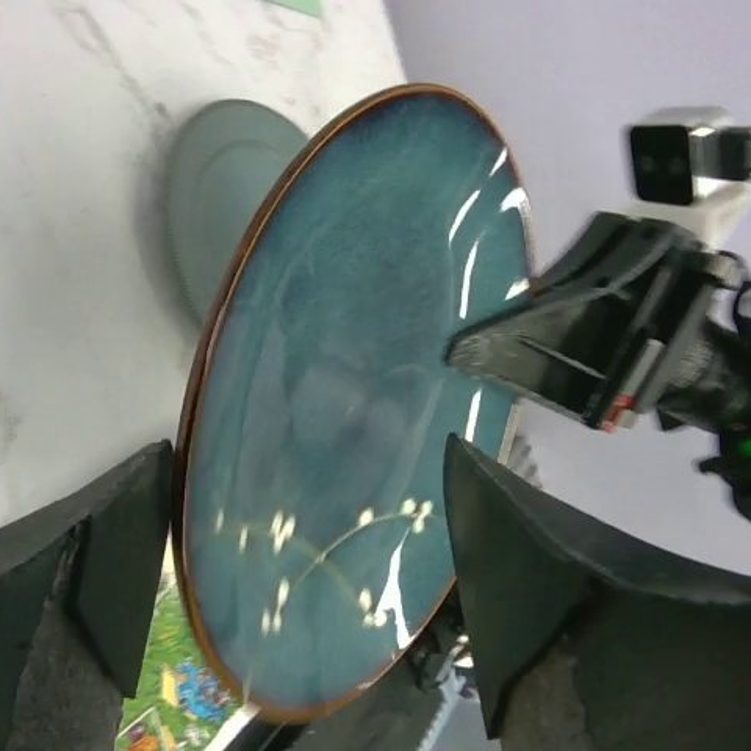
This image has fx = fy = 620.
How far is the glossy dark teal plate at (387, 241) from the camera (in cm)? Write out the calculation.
Real size ≈ 19.4 cm
Edge pixels: (235, 691), (470, 102)
Size in pixels = √((470 - 235)² + (691 - 102)²) = 634 px
Depth = focal length · real size / size in pixels = 620 · 19.4 / 634 = 19.0 cm
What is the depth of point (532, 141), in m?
0.714
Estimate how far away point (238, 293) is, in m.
0.140
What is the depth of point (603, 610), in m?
0.064
